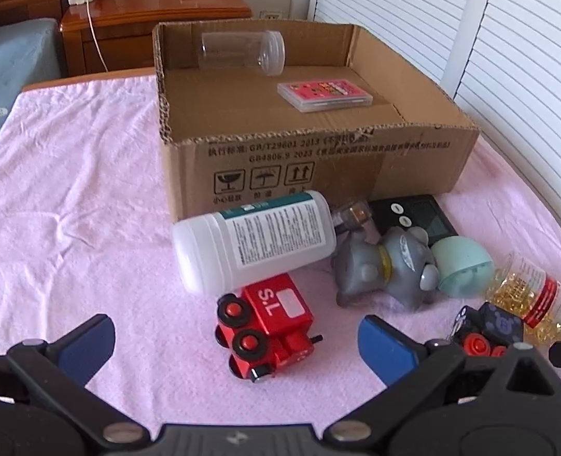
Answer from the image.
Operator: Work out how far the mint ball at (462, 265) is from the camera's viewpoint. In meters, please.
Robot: About 0.26 m.
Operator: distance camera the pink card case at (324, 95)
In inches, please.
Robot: About 15 in.
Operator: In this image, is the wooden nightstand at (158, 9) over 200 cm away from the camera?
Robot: No.
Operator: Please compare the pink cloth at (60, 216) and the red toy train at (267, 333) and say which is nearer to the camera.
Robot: The red toy train.
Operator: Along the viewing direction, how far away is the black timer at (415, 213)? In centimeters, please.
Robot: About 31 cm.
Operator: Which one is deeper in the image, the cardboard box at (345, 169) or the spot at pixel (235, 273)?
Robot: The cardboard box at (345, 169).
